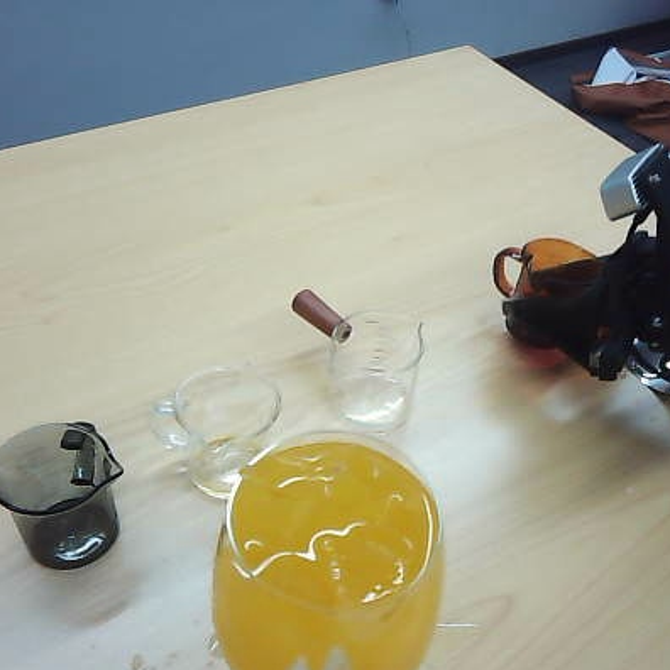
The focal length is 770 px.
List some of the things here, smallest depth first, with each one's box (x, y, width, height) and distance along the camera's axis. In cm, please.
clear glass cup: [152, 367, 129, 130], 50.7 cm
clear glass cup: [328, 311, 97, 120], 56.2 cm

